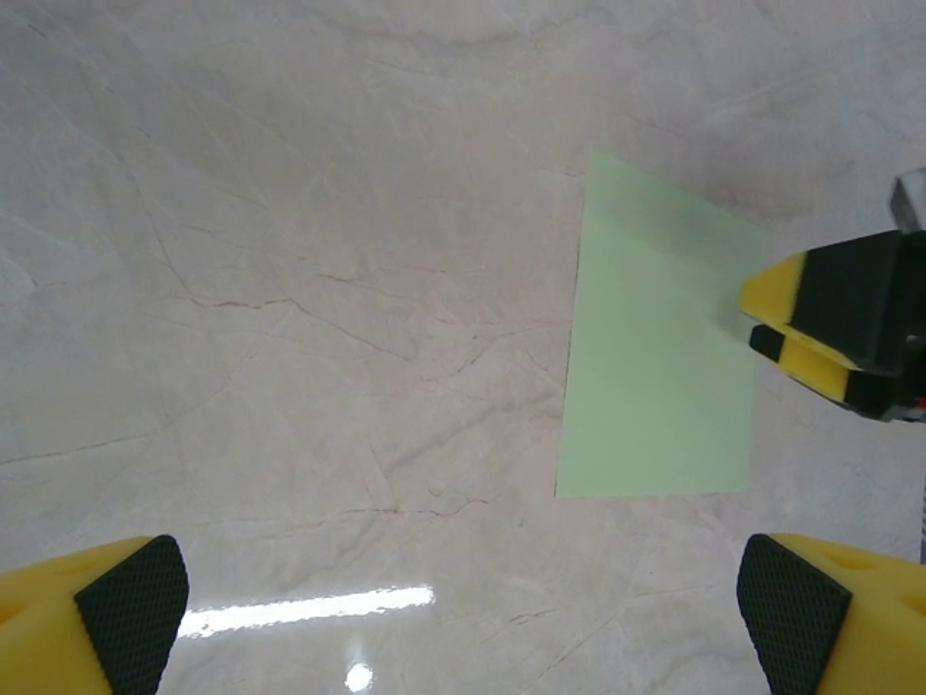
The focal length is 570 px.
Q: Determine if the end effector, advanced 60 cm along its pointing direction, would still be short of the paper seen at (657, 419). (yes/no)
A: No
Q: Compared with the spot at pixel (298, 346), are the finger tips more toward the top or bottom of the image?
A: Bottom
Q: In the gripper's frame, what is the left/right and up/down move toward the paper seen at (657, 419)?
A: Right 12.8 cm and down 12.4 cm
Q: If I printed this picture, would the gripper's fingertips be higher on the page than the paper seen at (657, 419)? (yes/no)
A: No
